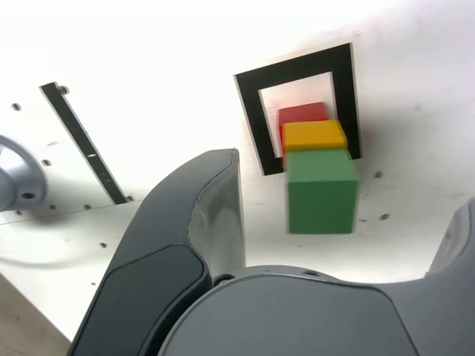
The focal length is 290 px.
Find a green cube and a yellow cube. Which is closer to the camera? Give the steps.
Green cube: at (322, 177), depth ≈ 16.4 cm
Yellow cube: at (309, 135), depth ≈ 20.5 cm
Comparison: 16.4 < 20.5
Closer to the camera: green cube
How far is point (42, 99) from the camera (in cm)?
29.1
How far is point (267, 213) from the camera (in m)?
0.332
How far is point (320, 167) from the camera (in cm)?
17.4
